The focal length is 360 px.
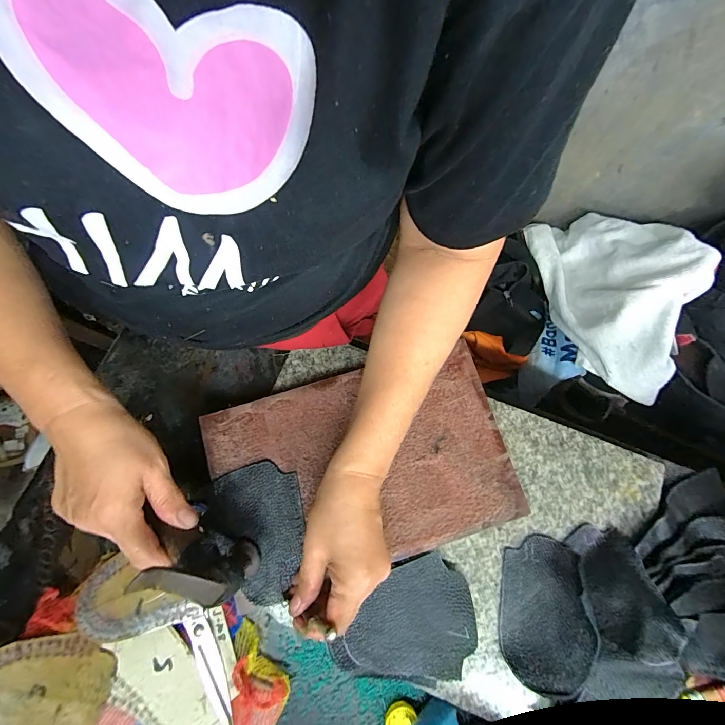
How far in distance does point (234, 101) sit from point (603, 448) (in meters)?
0.425

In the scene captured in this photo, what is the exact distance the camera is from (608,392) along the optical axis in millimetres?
569

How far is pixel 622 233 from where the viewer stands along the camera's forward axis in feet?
1.981

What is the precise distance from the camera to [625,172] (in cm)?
61.3

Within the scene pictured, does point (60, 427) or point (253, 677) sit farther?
point (253, 677)

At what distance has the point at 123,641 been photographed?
0.316m

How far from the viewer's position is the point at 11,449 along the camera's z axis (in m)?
0.832

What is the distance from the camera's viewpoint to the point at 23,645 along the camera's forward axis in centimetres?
30.1

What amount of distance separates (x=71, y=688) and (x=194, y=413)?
0.241 meters

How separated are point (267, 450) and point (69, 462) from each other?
0.490 feet

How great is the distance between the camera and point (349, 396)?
0.364m

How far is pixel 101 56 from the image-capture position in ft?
0.454

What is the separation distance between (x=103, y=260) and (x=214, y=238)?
82 millimetres

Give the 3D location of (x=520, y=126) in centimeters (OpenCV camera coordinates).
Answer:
(7.7, -11.4, 17.4)

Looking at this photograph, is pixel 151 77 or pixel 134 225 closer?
pixel 151 77

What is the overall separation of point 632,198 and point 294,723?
873 mm

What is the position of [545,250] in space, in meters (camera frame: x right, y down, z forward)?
(0.342, -0.210, 0.677)

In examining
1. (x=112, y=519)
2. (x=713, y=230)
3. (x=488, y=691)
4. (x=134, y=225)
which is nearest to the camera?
(x=134, y=225)

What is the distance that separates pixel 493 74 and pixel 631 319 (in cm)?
51.0

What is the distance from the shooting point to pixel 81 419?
25.6 cm

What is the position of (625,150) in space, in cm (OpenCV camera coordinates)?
(42.9, -34.6, 58.8)

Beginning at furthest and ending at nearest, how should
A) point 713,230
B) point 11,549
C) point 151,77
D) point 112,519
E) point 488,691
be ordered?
point 713,230 > point 11,549 > point 488,691 > point 112,519 > point 151,77

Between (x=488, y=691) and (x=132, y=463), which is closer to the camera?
(x=132, y=463)
